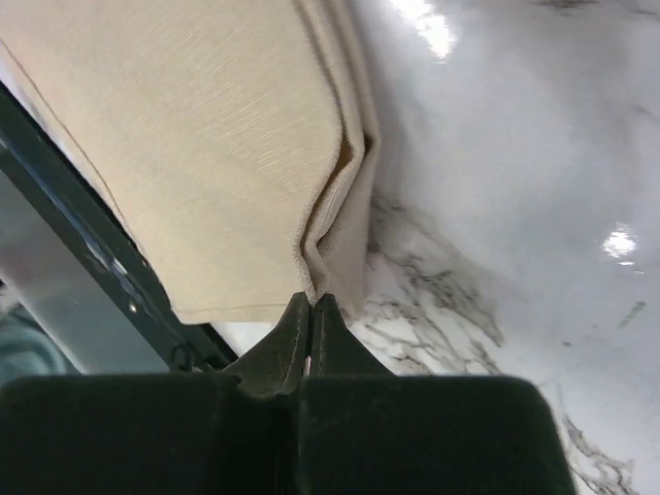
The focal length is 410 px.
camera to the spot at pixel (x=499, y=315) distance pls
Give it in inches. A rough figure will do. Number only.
6
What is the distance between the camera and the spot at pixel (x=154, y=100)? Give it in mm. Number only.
215
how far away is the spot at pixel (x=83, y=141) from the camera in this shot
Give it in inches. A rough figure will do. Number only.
11
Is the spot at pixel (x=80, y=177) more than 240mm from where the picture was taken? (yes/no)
Yes.
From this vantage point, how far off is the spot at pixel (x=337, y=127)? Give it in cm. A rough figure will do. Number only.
15
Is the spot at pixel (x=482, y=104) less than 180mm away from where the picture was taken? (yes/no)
Yes.
